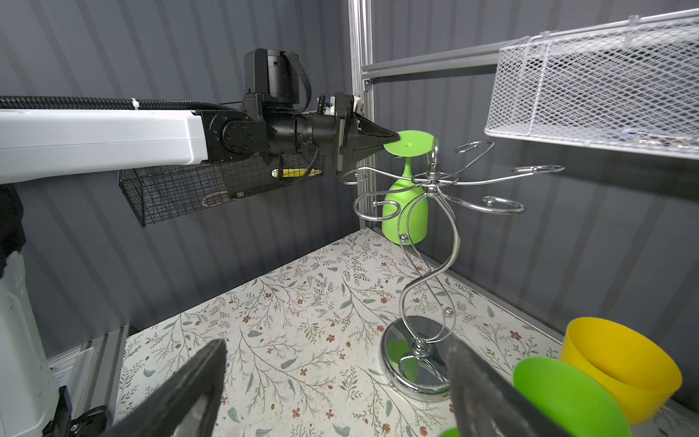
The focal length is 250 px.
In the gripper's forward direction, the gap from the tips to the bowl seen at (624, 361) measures 120 millimeters.
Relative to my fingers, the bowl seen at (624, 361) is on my right.
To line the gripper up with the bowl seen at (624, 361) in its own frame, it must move 190 millimeters down.
